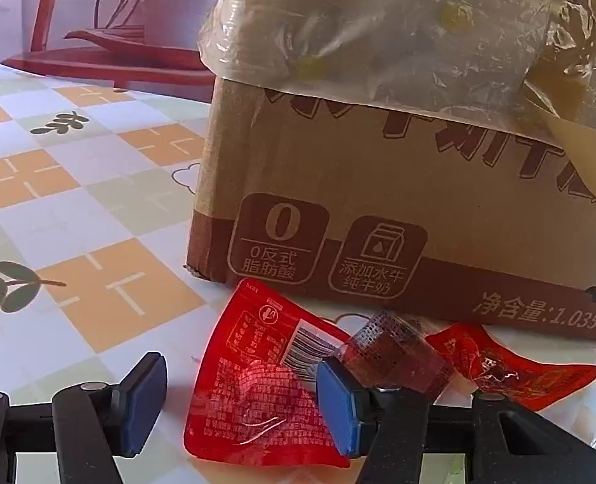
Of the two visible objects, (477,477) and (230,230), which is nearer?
(477,477)

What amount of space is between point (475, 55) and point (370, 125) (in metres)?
0.047

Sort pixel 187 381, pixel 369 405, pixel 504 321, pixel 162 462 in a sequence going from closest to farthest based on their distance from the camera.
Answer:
pixel 369 405 → pixel 162 462 → pixel 187 381 → pixel 504 321

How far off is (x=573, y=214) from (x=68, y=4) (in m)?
0.575

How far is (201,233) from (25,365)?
87 mm

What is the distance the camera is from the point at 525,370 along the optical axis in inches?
7.97

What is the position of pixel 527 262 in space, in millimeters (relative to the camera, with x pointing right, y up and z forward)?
(111, -9, 211)

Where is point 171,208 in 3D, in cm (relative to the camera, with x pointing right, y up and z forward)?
(-6.8, 1.8, 25.1)

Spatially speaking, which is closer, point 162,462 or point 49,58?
point 162,462

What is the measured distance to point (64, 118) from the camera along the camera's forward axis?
1.016 feet

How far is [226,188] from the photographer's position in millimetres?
179

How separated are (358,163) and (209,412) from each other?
0.337 feet

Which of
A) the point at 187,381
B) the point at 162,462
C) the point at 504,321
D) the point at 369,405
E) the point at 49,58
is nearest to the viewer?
the point at 369,405

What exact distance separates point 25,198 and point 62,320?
0.305ft

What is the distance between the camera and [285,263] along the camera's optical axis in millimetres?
201

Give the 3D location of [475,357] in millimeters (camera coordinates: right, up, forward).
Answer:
(79, -50, 196)

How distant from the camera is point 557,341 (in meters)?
0.248

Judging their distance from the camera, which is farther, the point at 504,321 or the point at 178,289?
the point at 504,321

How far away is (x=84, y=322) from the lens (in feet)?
0.566

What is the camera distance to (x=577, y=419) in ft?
0.660

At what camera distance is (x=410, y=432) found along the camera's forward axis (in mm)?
82

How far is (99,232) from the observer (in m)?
0.219
